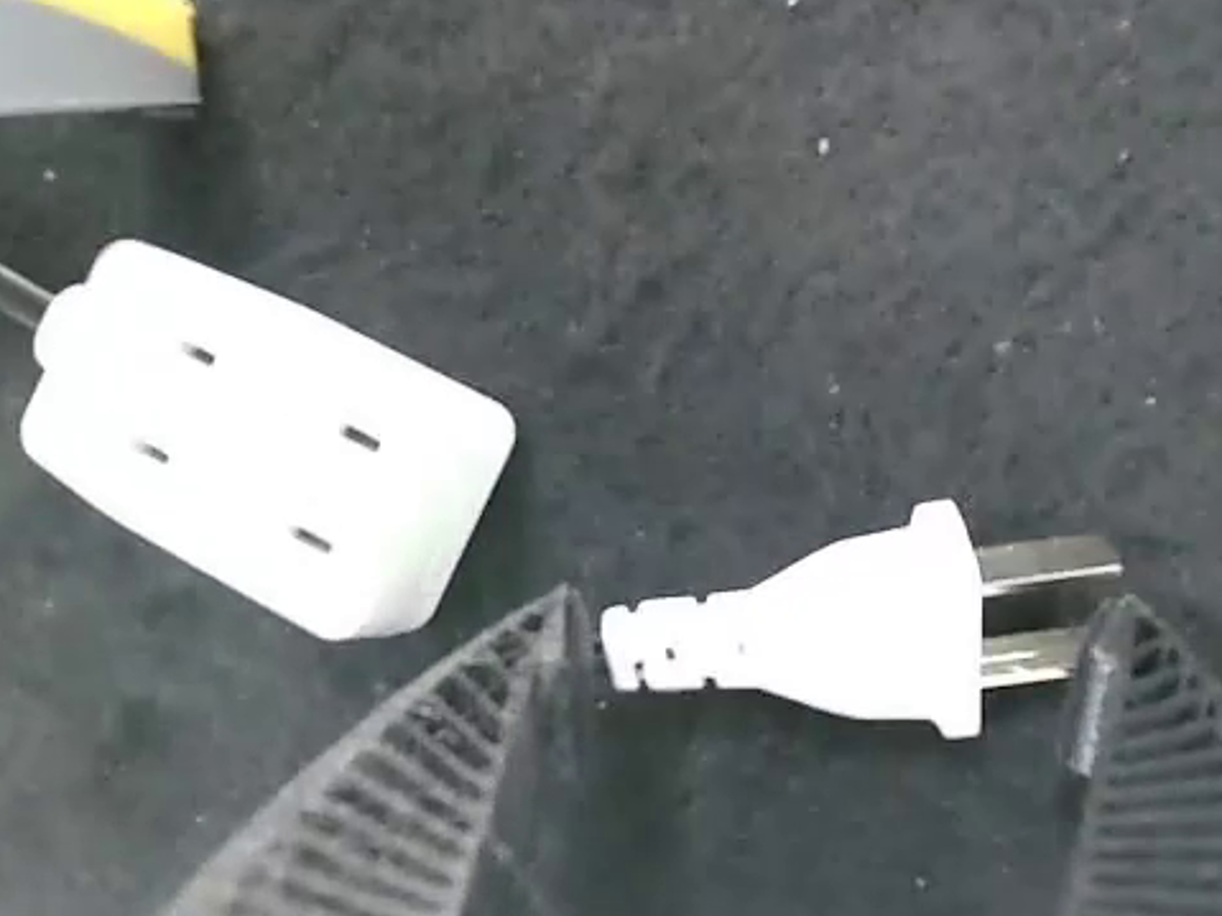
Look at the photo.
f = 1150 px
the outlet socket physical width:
30 mm
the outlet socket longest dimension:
53 mm
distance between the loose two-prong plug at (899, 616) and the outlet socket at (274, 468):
67 mm
